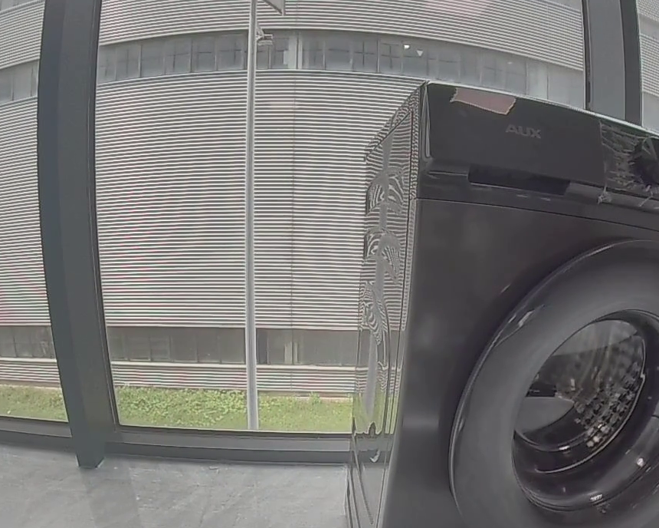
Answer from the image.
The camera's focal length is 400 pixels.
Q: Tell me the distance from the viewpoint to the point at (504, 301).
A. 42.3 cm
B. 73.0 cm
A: A
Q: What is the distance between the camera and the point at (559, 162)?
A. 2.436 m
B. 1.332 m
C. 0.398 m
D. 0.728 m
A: C
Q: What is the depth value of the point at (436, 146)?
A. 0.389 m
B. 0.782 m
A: A
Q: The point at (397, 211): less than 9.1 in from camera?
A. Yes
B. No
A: B
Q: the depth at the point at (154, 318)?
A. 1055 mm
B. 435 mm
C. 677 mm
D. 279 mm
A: A
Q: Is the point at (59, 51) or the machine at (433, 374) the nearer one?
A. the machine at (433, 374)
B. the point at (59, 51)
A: A
